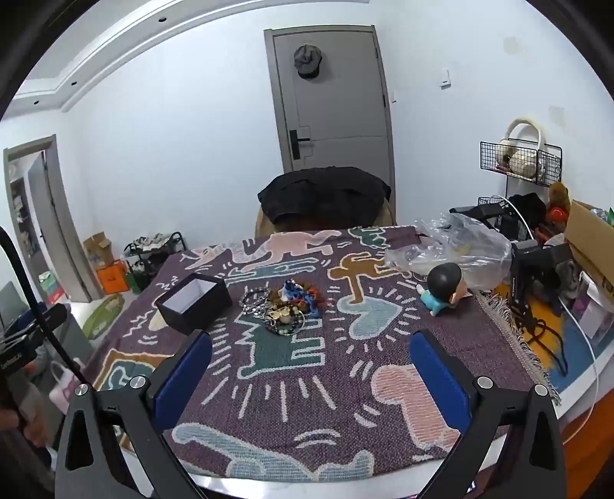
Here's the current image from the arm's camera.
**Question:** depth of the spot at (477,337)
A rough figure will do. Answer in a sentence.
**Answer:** The spot at (477,337) lies at roughly 28 centimetres from the camera.

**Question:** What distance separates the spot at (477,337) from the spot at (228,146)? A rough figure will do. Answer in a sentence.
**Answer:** The straight-line distance between the spot at (477,337) and the spot at (228,146) is 189 centimetres.

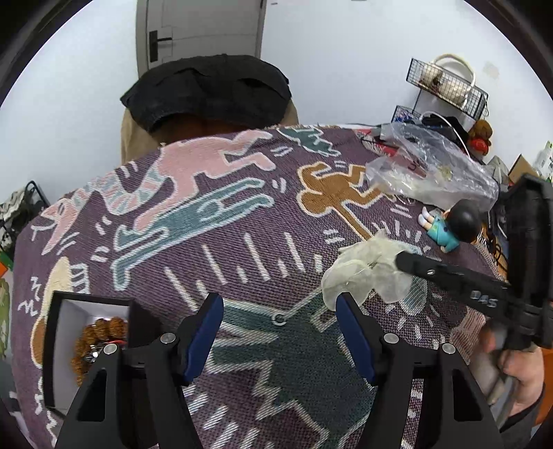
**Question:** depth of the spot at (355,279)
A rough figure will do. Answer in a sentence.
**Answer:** The spot at (355,279) lies at roughly 19 centimetres from the camera.

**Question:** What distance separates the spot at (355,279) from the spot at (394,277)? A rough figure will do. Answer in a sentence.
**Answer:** The straight-line distance between the spot at (355,279) and the spot at (394,277) is 4 centimetres.

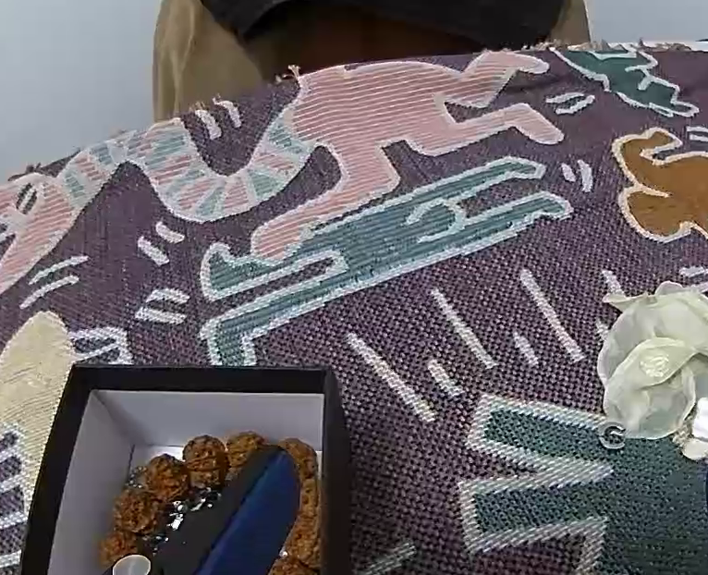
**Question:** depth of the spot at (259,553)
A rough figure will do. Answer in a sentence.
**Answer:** The spot at (259,553) lies at roughly 10 centimetres from the camera.

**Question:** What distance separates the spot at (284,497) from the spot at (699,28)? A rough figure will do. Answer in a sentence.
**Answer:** The straight-line distance between the spot at (284,497) and the spot at (699,28) is 115 centimetres.

